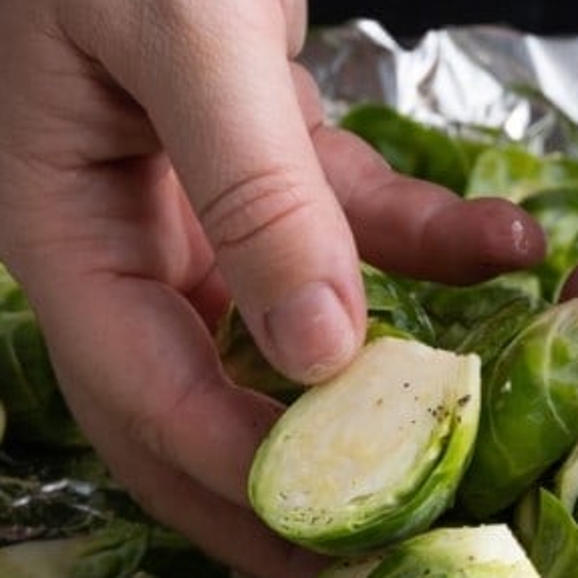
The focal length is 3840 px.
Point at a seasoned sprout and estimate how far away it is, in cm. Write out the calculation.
Position in the image: (369, 450)
Opposite edges: (272, 528), (476, 361)
Span in pixels = √((476 − 272)² + (528 − 361)²) = 264 px
Physical span ≈ 4.4 cm
Depth = focal length × physical span / span in pixels = 3840 × 4.4 / 264 = 64.0 cm
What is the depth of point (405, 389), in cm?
64.6
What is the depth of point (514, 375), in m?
0.662
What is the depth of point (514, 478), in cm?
66.6
